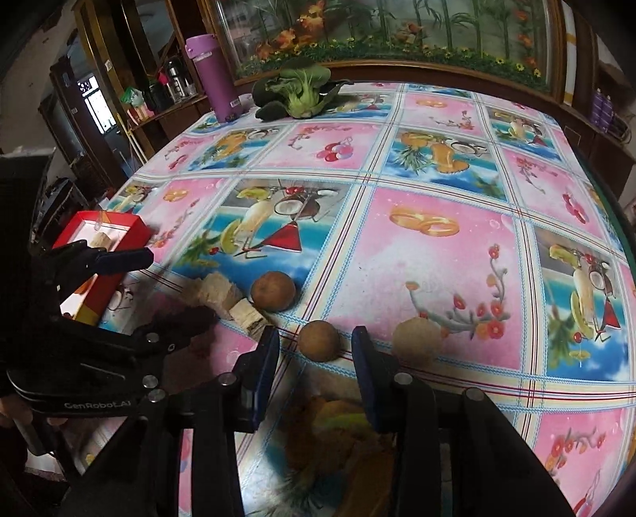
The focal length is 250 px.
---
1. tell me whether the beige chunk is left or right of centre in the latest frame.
Right
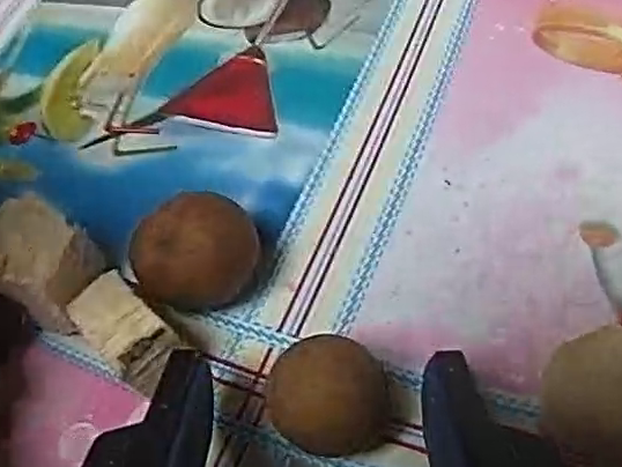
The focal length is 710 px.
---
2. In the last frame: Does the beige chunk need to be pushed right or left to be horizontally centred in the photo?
Left
